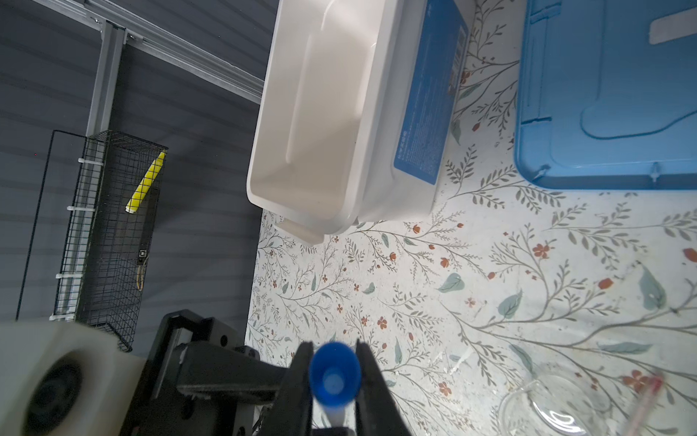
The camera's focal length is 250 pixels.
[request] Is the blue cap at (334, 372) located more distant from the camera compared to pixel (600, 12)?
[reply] No.
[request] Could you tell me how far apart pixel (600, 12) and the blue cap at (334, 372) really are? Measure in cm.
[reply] About 35.7 cm.
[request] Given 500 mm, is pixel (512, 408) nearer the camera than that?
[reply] Yes.
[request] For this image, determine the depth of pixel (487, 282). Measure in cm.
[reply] About 28.3 cm.
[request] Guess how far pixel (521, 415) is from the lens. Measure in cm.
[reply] About 25.0 cm.
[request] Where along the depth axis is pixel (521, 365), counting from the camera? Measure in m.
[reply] About 0.255 m.
